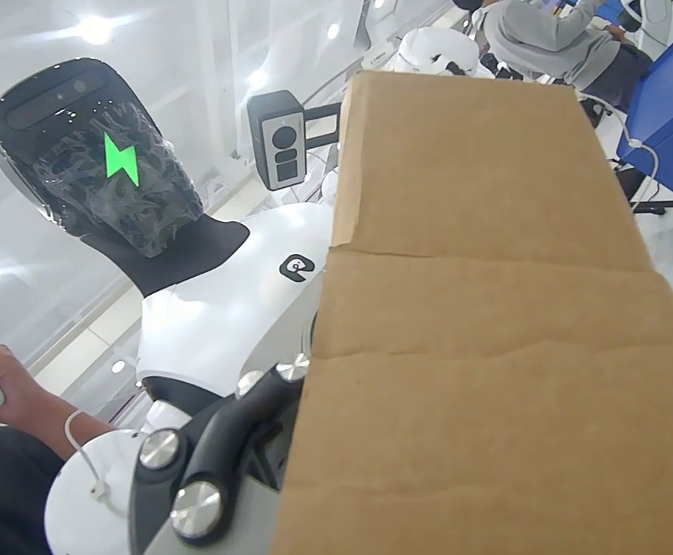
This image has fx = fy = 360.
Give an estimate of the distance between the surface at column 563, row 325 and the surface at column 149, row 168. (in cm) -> 42.7 cm.
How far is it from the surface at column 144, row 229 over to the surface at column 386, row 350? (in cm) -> 40.2 cm.
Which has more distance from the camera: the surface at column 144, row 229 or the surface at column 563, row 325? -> The surface at column 144, row 229.
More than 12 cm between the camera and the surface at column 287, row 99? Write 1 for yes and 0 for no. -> 1
